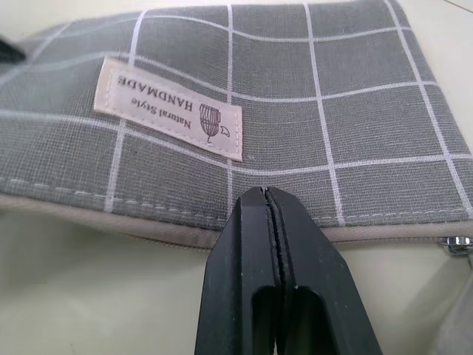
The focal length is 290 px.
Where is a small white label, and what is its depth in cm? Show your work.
Position in the image: (131, 94)
Edges: (98, 82), (241, 133)
Size in pixels = √((241 − 98)² + (133 − 82)²) = 152 px
Physical size ≈ 5.2 cm
Depth = focal length × physical size ÷ size in pixels = 290 × 5.2 ÷ 152 = 9.9 cm
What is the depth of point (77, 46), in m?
0.11
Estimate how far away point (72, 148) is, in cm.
8.2
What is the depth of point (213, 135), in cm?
10.5
